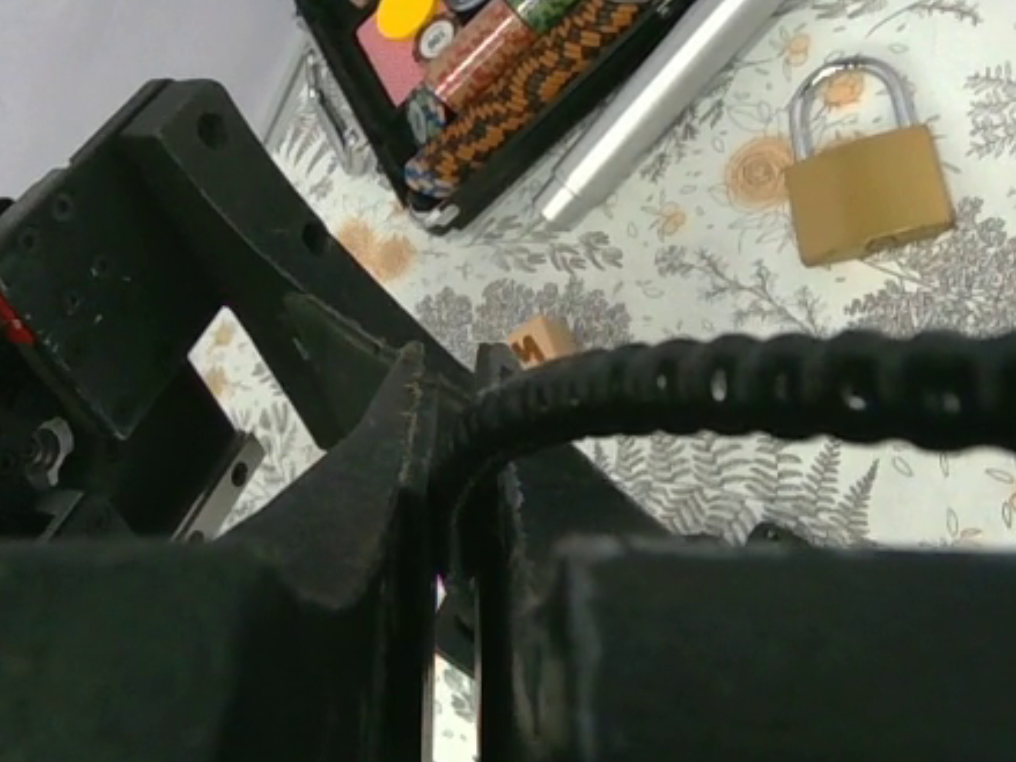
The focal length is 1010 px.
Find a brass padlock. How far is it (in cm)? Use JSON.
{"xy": [866, 186], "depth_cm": 44.9}
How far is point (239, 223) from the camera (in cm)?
20.2
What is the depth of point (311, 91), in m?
0.728
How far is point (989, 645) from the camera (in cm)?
3.2
